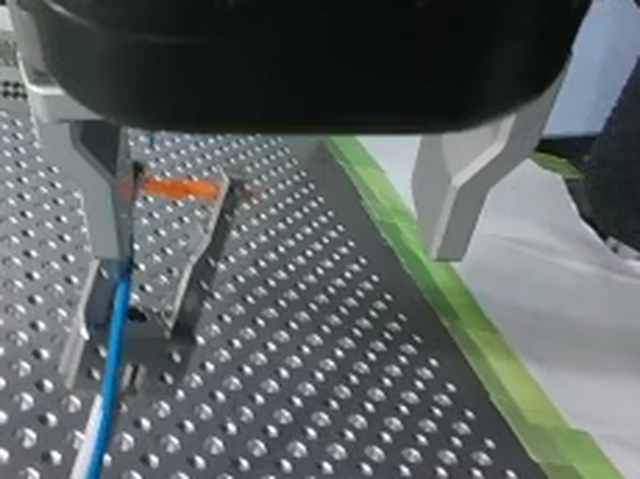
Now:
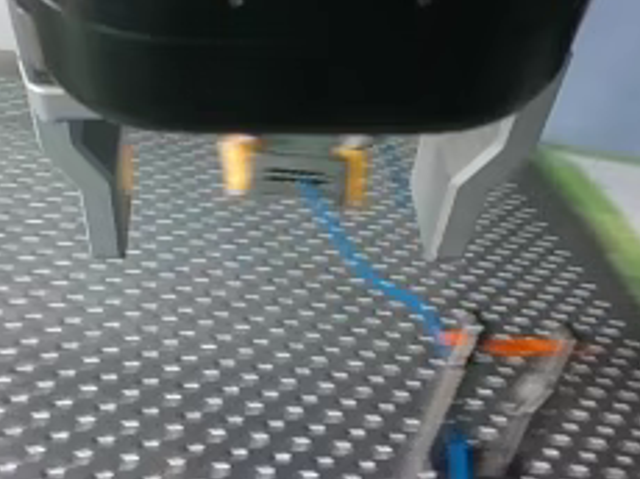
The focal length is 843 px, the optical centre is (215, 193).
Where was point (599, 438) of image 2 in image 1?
[333, 358]
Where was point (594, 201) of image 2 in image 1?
[356, 157]
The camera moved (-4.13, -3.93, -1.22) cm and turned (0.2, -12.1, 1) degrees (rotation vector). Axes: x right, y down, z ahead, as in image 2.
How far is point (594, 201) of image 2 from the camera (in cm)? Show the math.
In image 1: (356, 157)
Lens distortion: small
Without the rotation = (356, 157) rotated by (-0.2, 12.1, -1) degrees = (548, 154)
Disparity in y = 154 − 201 = -47 px
Pixels from centre = 154 − 193 = -39 px
Depth = (focal length × move down − pixels from centre × move ahead) / disparity = (843 × (-3.93) − (-39) × (-1.22)) / (-47) = (-3312.99 − 47.58) / (-47) = -3360.57 / (-47) = 71.5 cm
